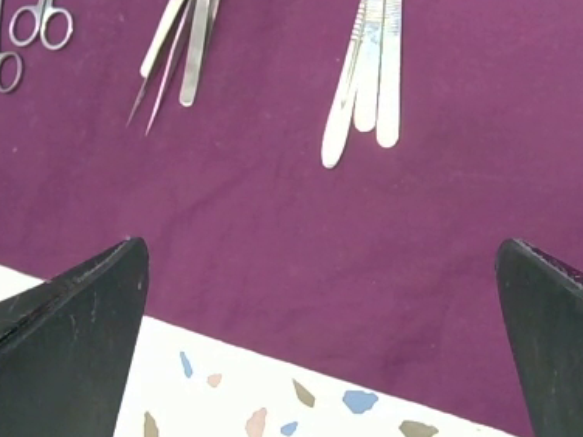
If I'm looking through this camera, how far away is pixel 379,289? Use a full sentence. Pixel 379,289 appears at a camera distance of 31.5 centimeters.
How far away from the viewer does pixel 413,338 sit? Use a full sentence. Pixel 413,338 sits 30.7 centimeters from the camera.
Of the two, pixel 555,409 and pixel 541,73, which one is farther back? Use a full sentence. Ranking pixel 555,409 and pixel 541,73 by depth, the farther comes out as pixel 541,73.
